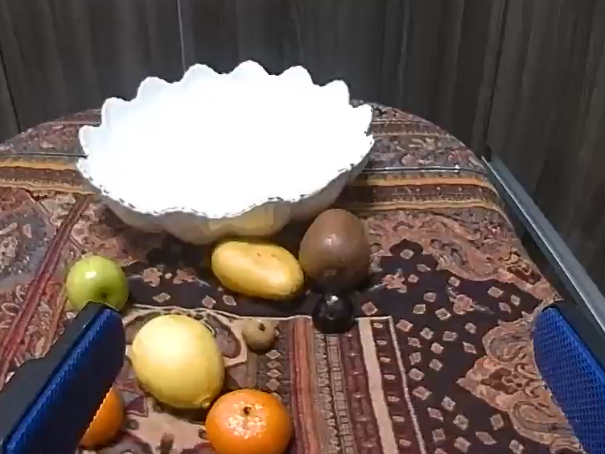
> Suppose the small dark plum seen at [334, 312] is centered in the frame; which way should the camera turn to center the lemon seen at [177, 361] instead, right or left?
left
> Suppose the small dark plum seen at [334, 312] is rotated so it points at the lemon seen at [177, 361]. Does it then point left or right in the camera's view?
left
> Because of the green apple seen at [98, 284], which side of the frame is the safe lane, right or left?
right
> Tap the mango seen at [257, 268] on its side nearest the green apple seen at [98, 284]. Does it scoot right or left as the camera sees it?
right
